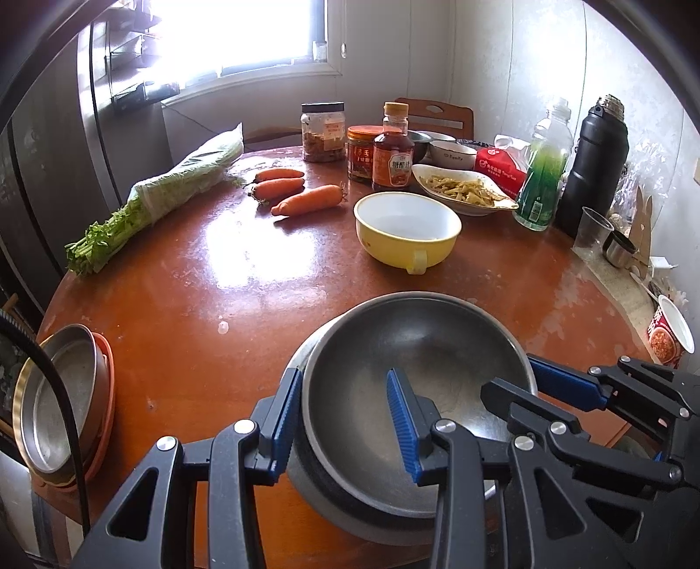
the point at (293, 406) depth from viewpoint (mm):
99
sensor-to-point at (466, 436) distance (mm):
71
distance from the point at (180, 458) to the point at (201, 437) (mm):
114
the point at (197, 120) vs the point at (180, 458) closest:
point at (180, 458)
the point at (311, 317) depth from viewpoint (mm):
230
distance from camera to the point at (366, 107) (mm):
1131
